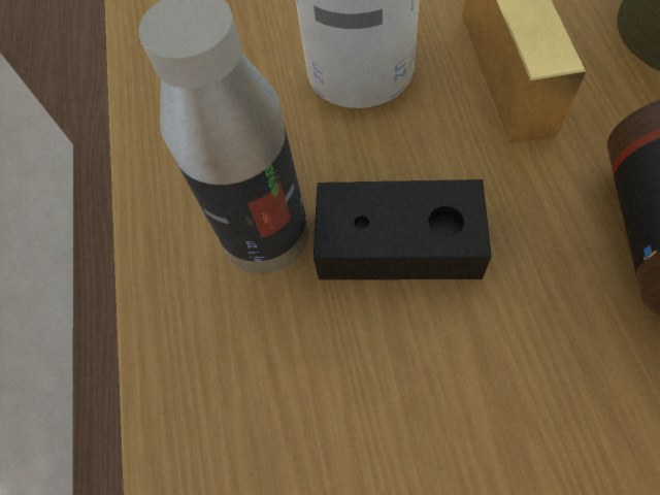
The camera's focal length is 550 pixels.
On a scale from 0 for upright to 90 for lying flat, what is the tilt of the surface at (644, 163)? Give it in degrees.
31

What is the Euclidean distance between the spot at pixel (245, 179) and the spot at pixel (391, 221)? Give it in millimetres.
82

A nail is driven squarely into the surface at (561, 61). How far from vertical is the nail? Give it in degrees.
0

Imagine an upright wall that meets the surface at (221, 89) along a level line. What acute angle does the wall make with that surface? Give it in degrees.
20

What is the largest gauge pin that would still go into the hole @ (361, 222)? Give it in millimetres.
7

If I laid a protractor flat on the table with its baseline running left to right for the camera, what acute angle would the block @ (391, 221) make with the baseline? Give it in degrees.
2

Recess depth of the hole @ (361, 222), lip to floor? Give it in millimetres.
5

